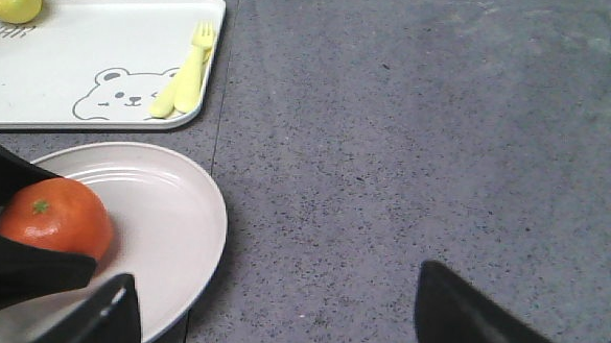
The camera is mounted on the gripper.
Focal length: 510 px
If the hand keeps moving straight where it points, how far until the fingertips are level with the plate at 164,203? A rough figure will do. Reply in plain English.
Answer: Counting only the direction the gripper points, the plate at 164,203 is ahead of the jaw tips by 26 cm.
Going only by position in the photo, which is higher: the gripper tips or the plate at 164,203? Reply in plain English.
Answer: The plate at 164,203 is higher in the photo.
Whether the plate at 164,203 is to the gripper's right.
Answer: no
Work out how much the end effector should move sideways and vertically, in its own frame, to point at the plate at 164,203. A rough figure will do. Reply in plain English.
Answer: To line the gripper up with the plate at 164,203 in its own frame, it should move 9 cm left and 10 cm down.
